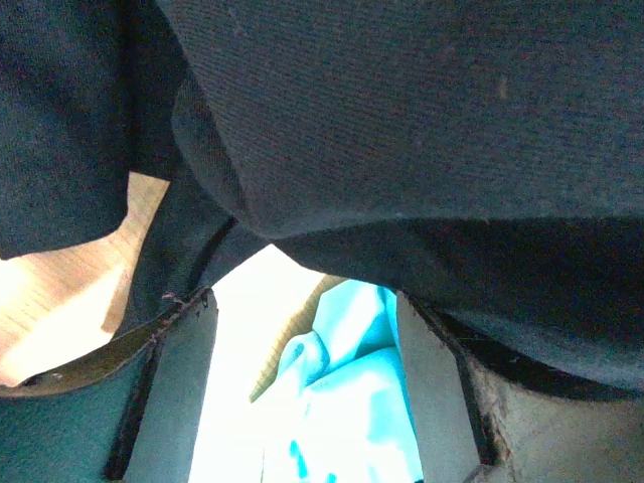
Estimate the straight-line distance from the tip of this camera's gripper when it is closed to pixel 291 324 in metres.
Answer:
0.074

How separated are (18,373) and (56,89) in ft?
0.316

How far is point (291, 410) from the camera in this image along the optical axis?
19.6cm

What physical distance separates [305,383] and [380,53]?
0.164 m

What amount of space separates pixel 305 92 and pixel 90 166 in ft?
0.305

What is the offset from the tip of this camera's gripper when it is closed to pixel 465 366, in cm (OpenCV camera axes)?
(3.4, 0.6, -6.0)

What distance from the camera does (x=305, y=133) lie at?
0.069 metres

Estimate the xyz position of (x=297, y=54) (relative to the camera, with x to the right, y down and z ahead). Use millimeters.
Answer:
(-4, -27, 63)

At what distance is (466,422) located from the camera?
0.087 meters

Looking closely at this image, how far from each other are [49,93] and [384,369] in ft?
0.567

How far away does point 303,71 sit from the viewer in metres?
0.064

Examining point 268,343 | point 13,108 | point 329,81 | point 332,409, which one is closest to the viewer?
point 329,81

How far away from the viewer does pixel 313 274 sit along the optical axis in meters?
0.222

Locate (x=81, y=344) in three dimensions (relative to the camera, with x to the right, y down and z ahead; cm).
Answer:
(-8.9, 3.8, 15.6)

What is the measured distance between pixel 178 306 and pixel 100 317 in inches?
2.29

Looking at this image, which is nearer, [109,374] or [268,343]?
[109,374]

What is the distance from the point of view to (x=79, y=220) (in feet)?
0.426

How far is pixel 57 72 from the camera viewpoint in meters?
0.120

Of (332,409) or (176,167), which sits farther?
(332,409)

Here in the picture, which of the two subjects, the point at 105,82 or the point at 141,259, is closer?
the point at 105,82

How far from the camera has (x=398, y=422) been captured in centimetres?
19.2

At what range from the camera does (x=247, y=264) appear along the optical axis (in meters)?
0.197

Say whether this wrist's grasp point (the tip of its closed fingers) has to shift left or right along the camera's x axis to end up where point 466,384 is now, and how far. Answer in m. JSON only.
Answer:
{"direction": "right", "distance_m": 0.035}

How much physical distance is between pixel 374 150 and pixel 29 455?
0.059 meters

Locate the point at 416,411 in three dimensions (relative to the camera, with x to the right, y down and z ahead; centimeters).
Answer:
(2.7, 4.8, 12.5)

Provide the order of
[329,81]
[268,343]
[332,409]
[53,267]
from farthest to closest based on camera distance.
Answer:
[268,343], [332,409], [53,267], [329,81]

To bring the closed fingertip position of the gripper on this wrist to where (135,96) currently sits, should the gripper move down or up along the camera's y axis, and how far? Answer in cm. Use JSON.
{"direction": "up", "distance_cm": 6.9}
